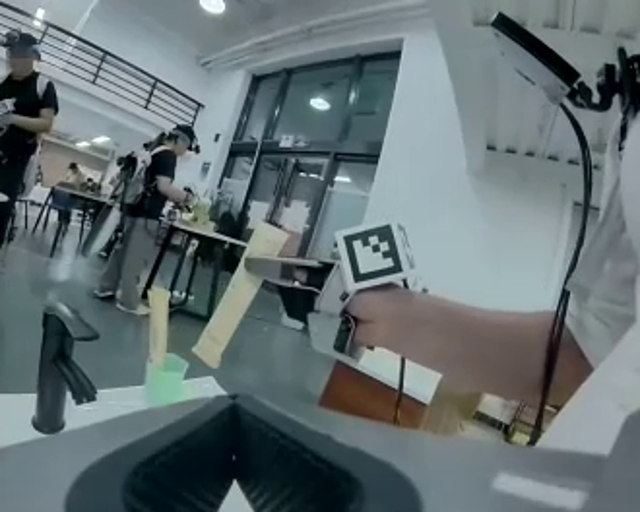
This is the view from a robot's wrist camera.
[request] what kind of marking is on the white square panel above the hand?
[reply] it has a blocky black and white square code, like a fiducial marker.
[request] Find the distance between the cup @ [171, 383] and the camera.
[reply] Roughly 0.39 m
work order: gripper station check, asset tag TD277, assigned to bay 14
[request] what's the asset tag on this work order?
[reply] TD277
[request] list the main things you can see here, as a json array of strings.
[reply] ["people", "tables", "green cup", "pale yellow strips", "black faucet-shaped object", "hand-held gripper", "arm", "black cable", "windows", "railing", "ceiling light"]
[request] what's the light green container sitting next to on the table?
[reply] a black faucet-shaped object
